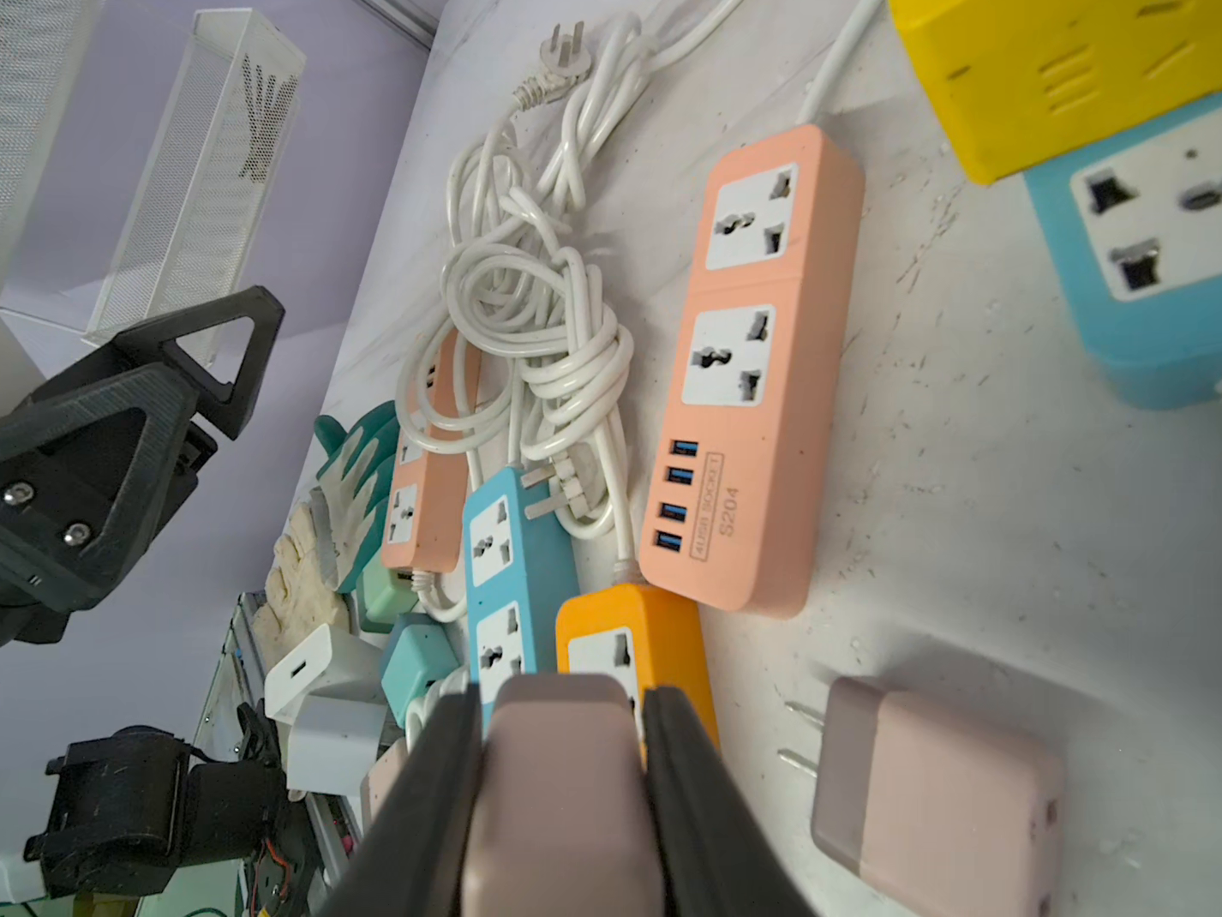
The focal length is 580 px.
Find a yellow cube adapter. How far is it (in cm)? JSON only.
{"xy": [626, 632], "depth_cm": 20.8}
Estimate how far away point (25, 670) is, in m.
0.619
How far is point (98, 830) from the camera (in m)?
0.382
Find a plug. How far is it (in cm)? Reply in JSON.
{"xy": [940, 794], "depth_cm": 13.1}
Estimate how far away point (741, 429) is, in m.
0.194
